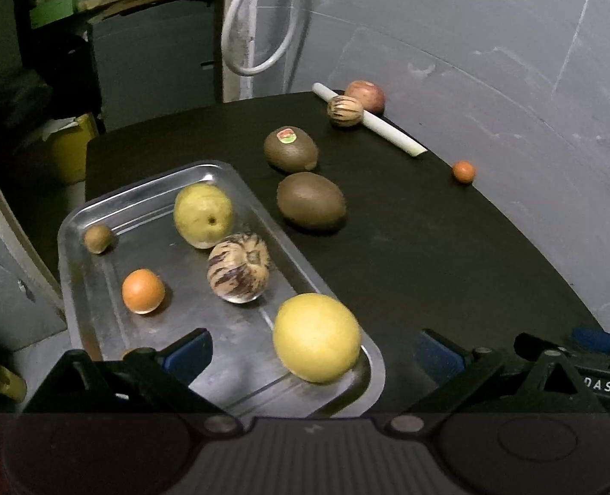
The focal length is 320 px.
The estimated depth of the surface at (310,352) from the camera is 18.7 cm.
Seen from the camera, the surface at (295,112) lies at a depth of 49.1 cm.
The distance from the camera to the surface at (340,97) is 43.7 cm.
From the surface at (340,97) to the surface at (310,352) it is 38.5 cm.
Measured in 3D, the distance from the surface at (98,159) to the surface at (295,112) is 31.7 cm.
The surface at (98,205) has a depth from the camera of 29.4 cm.
The surface at (147,218) is at a depth of 30.5 cm.
